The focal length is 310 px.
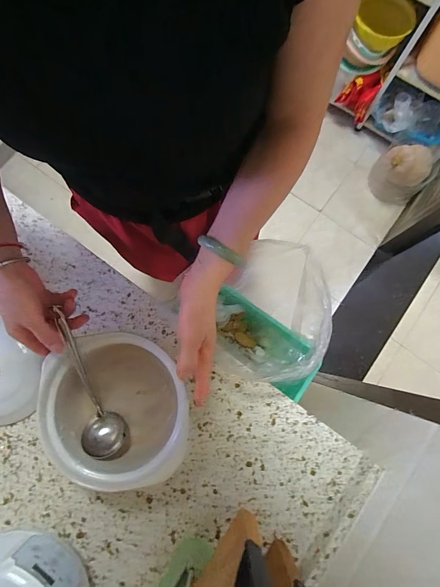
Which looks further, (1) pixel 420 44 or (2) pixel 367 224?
(2) pixel 367 224

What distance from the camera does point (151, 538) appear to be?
493 millimetres

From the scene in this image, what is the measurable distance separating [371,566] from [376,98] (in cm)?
154.6

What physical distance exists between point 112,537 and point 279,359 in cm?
40.8

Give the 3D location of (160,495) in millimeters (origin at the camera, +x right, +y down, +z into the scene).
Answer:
(-96, 324, 504)

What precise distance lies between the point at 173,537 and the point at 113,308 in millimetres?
381

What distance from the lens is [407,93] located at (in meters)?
1.223

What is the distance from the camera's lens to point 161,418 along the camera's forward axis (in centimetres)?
51.4

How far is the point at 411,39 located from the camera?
3.540 feet

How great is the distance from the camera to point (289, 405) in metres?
0.530

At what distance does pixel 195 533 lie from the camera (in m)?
0.495

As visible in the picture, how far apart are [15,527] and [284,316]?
22.00 inches

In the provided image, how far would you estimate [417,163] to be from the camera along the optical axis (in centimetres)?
125.2

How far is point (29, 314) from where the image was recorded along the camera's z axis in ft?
1.290

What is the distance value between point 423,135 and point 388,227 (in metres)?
0.390

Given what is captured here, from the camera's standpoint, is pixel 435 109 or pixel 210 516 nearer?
pixel 210 516

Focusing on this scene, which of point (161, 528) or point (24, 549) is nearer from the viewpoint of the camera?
point (24, 549)

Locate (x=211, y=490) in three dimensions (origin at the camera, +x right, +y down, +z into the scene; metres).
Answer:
(-0.013, 0.318, 0.506)

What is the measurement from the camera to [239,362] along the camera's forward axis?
21.42 inches

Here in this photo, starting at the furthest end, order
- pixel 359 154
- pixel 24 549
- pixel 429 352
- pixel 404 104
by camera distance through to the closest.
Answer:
pixel 429 352
pixel 359 154
pixel 404 104
pixel 24 549

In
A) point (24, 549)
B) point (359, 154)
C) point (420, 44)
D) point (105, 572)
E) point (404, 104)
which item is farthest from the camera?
point (359, 154)

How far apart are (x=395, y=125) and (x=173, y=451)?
56.74 inches

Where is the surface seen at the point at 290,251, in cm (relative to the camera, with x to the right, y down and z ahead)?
(12.0, -7.2, 53.9)
